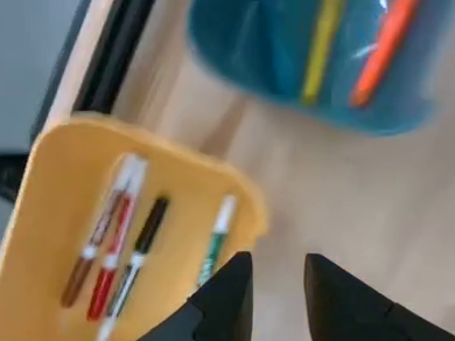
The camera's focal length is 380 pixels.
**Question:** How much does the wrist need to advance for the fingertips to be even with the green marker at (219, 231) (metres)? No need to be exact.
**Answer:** 0.17

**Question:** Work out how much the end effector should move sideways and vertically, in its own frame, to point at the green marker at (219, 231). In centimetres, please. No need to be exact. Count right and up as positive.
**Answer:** [-3, -6]

